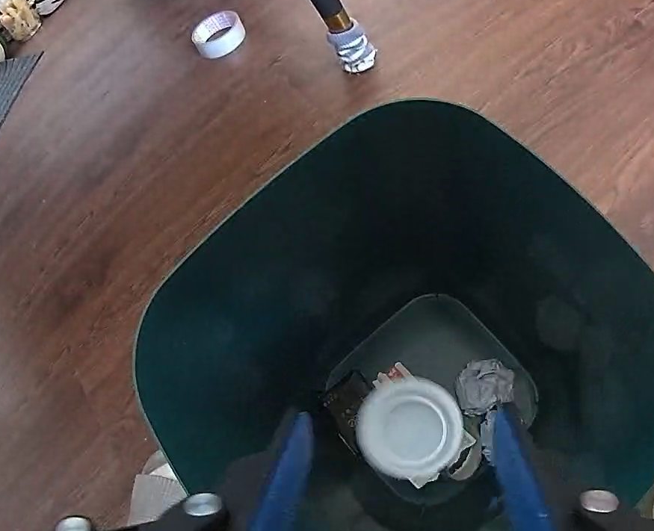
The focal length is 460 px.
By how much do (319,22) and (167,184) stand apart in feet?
1.12

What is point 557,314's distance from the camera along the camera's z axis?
275 mm

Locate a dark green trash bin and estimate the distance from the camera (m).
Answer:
[282,270], 0.286 m

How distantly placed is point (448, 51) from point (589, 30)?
225 mm

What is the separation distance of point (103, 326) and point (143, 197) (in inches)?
7.44

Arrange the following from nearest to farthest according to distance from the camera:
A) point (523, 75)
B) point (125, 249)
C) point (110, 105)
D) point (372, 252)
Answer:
point (372, 252) < point (523, 75) < point (125, 249) < point (110, 105)

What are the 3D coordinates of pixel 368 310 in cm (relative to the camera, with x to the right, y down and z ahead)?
(4.0, 4.4, 44.4)

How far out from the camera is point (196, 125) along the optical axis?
642 mm

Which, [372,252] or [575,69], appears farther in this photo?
[575,69]

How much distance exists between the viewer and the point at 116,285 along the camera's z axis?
58.6cm

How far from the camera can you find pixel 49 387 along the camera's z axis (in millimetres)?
569

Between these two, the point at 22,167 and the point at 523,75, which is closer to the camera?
the point at 523,75

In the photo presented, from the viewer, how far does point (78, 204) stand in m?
0.66

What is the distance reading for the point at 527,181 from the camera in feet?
0.69

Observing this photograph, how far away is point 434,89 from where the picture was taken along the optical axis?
22.00 inches

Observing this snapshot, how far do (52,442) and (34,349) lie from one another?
0.15 m

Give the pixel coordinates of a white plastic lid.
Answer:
[409,427]

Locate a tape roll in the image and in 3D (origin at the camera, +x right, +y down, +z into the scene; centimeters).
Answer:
(219, 33), at (-18.8, -37.8, 67.4)

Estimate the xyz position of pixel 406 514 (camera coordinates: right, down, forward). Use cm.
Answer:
(6.9, 23.5, 38.2)

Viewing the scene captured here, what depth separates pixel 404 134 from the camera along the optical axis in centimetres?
23.5
